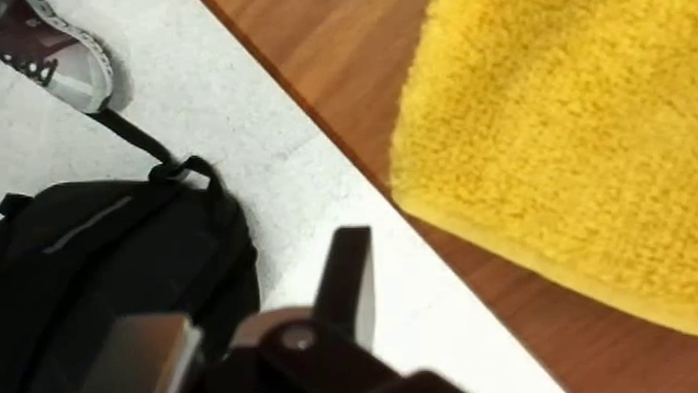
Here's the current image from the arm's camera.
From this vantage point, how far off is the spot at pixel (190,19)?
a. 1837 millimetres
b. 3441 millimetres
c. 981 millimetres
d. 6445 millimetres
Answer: c
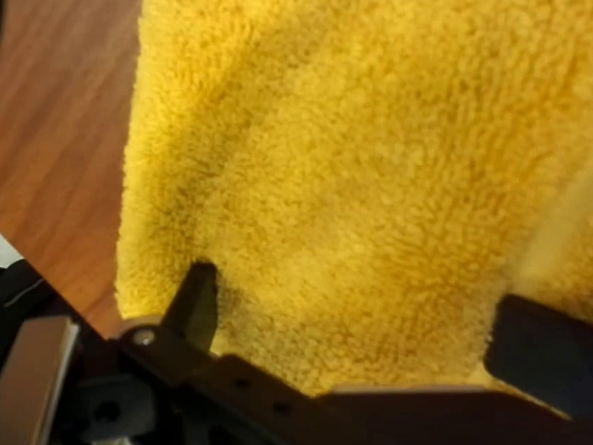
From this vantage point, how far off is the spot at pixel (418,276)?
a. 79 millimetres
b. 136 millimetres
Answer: b
